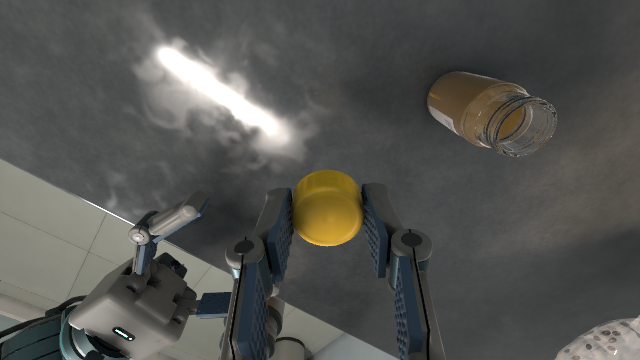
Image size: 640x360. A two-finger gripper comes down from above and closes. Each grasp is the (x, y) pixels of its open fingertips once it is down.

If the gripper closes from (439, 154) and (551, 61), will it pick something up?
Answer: Yes

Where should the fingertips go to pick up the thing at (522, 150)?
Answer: [[461, 156], [525, 66]]

